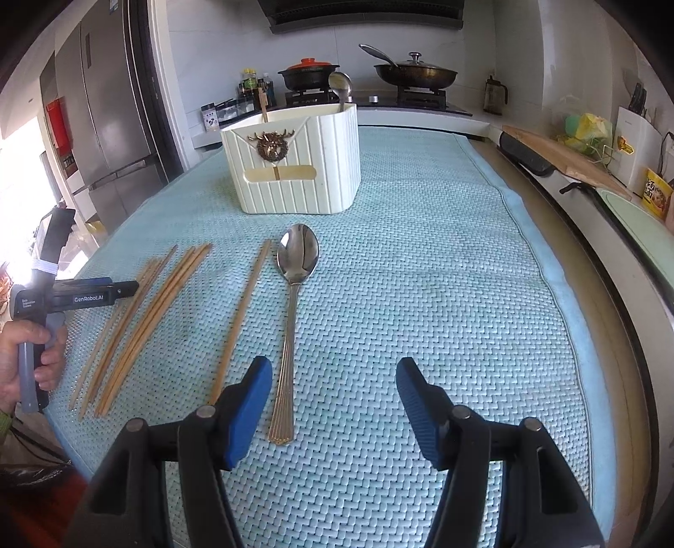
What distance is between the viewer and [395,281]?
8.83 inches

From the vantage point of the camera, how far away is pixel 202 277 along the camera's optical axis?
0.253 metres

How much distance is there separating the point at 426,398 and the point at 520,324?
157 mm

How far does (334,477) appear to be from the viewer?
0.400 feet

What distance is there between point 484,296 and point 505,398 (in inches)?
3.73

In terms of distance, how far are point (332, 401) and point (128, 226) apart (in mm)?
529

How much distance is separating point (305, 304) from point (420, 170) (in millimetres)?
335

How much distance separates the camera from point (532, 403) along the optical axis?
0.130m

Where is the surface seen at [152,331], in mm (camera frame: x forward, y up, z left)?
(207, -40, 176)

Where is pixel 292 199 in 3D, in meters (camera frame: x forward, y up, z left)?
(0.303, 0.114, 0.050)

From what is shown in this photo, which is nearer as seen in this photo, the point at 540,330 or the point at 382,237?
the point at 540,330

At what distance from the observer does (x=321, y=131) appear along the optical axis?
23.2cm

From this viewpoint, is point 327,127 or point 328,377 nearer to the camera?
point 328,377

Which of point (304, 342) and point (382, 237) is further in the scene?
point (382, 237)

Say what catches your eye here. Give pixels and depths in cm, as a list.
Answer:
- spoon [294,286]: 22.9 cm

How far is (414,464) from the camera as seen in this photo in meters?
0.122

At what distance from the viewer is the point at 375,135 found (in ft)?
1.886

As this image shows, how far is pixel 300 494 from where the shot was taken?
0.377 ft
